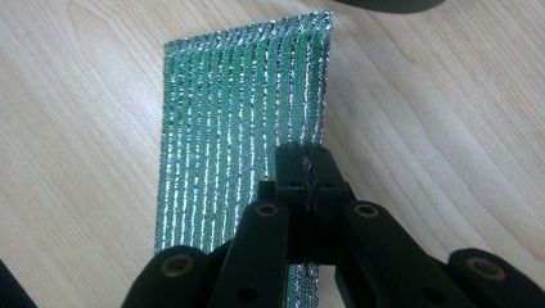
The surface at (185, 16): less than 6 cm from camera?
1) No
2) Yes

1

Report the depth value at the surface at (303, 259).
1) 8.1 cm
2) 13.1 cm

1

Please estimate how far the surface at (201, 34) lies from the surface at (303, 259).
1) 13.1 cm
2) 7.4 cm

1

